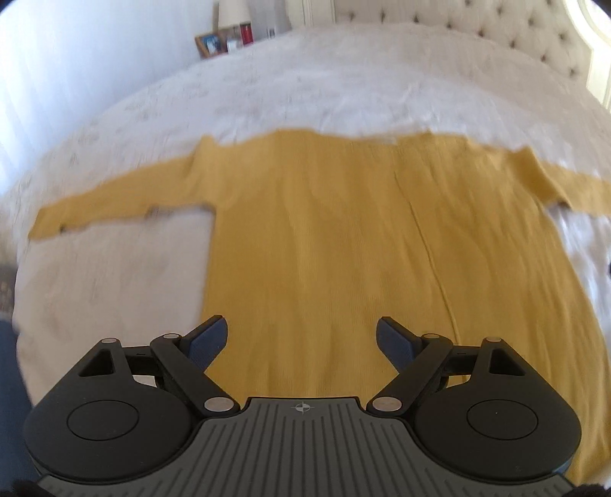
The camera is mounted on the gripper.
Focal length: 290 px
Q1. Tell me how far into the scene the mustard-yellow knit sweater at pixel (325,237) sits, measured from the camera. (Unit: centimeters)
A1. It's roughly 24.9 cm from the lens.

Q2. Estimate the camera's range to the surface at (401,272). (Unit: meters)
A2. Estimated at 0.218 m.

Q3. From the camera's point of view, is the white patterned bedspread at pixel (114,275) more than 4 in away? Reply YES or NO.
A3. YES

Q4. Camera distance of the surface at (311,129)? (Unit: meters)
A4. Its depth is about 0.381 m.

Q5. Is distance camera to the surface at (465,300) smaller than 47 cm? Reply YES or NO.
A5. YES

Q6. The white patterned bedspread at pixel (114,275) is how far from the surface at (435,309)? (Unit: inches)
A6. Approximately 11.3 in.

